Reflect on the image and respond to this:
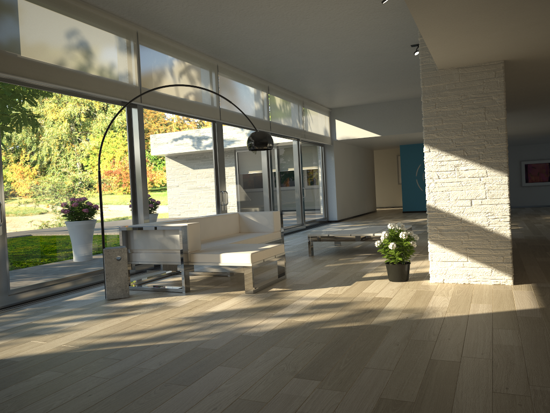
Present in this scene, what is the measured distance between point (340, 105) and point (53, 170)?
8668 mm

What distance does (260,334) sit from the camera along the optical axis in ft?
10.2

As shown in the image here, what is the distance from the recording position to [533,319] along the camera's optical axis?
313 cm

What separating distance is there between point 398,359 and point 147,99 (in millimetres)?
4629

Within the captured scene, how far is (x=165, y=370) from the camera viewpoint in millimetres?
2547

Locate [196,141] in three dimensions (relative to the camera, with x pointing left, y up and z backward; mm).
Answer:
(1165, 867, -7051)

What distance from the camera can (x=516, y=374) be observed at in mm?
2258

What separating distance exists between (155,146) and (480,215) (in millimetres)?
3995

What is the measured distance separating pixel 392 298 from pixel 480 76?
2.09m

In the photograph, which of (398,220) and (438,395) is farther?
(398,220)

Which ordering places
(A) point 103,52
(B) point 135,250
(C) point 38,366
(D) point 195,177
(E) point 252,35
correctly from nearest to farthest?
(C) point 38,366
(B) point 135,250
(A) point 103,52
(E) point 252,35
(D) point 195,177

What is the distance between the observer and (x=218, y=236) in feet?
20.2

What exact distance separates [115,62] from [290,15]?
215 cm

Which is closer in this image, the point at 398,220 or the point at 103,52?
the point at 103,52

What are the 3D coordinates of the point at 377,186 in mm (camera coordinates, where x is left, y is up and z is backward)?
(-4212, 555, -19607)

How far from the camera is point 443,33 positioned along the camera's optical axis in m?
3.28

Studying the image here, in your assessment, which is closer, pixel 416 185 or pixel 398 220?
pixel 398 220

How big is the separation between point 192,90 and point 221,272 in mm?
2890

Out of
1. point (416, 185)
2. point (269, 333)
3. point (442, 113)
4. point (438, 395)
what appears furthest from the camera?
point (416, 185)

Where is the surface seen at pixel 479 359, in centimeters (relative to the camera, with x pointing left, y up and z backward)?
(-106, -82, -247)

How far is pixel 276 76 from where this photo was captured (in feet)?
29.1

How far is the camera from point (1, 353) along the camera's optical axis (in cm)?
300

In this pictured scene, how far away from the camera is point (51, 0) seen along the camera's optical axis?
4715 millimetres
